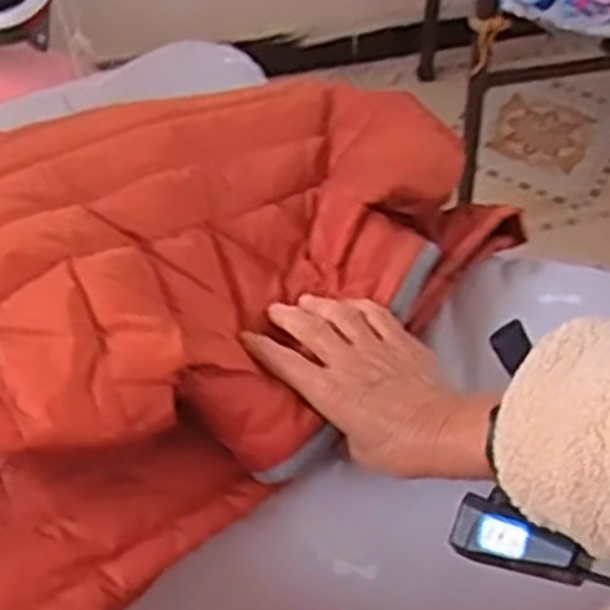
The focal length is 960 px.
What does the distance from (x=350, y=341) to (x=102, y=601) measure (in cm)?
20.6

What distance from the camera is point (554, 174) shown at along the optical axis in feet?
5.976

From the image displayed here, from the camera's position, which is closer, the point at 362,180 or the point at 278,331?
the point at 278,331

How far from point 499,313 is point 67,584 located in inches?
13.57

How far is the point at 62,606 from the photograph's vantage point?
20.33 inches

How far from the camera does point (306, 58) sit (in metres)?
1.922

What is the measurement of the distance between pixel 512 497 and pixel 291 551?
0.176m

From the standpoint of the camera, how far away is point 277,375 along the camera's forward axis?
576mm

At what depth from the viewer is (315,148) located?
29.75 inches

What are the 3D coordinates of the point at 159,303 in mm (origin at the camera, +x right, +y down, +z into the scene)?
(-84, 0, 567)

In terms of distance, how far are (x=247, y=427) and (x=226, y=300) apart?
0.339 feet

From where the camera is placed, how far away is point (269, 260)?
66.2cm

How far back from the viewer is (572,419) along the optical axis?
1.412 feet

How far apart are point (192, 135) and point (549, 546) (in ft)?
1.275

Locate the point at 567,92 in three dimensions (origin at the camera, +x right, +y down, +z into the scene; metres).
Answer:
(0.527, -0.425, 1.926)

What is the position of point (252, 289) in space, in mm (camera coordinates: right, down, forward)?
(-34, -10, 640)

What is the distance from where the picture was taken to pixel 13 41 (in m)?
1.348

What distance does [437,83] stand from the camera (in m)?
1.977

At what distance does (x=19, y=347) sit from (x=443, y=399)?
0.754ft
